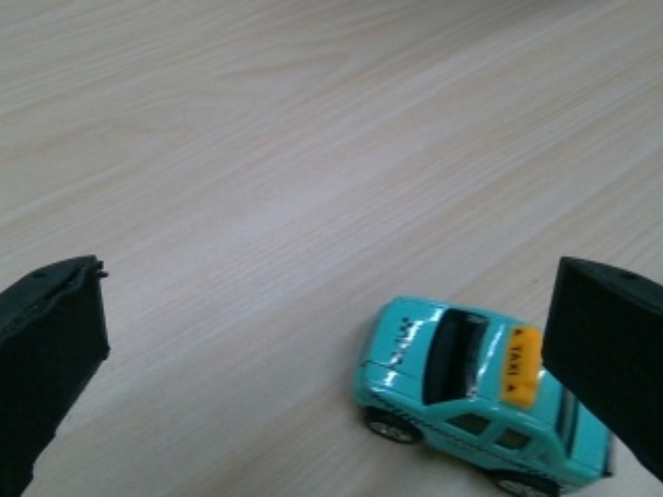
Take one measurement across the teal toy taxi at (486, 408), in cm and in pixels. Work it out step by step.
True span ~ 4.2 cm
Endpoints: (463, 461), (524, 323)
Span in pixels = sqrt((524 - 463)**2 + (461 - 323)**2) = 151 px
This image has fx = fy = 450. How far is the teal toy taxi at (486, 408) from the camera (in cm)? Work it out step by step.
Distance = focal length * true span / span in pixels = 450 * 4.2 / 151 = 12.5 cm
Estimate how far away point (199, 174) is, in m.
0.189
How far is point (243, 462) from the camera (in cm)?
12.9
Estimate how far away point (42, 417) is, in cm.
6.7
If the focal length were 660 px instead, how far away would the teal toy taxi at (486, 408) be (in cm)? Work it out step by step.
Distance = focal length * true span / span in pixels = 660 * 4.2 / 151 = 18.4 cm
